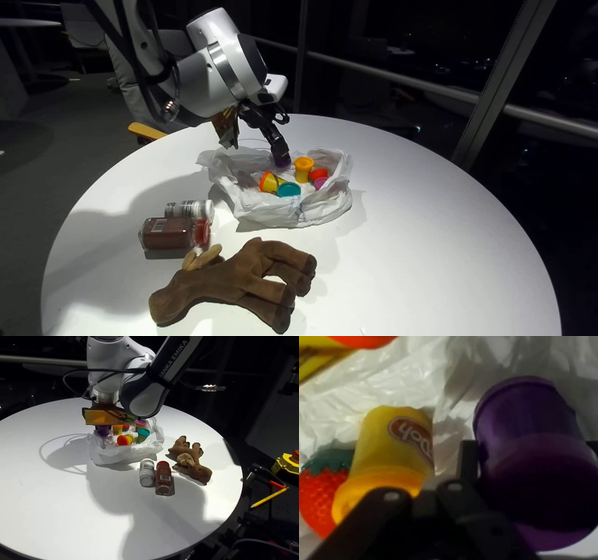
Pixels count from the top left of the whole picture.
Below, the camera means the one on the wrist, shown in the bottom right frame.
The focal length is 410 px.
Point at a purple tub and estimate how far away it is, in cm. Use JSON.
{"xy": [531, 452], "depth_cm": 12.7}
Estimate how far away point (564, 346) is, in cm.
16.0
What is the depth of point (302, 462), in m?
0.222
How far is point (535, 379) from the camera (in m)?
0.162
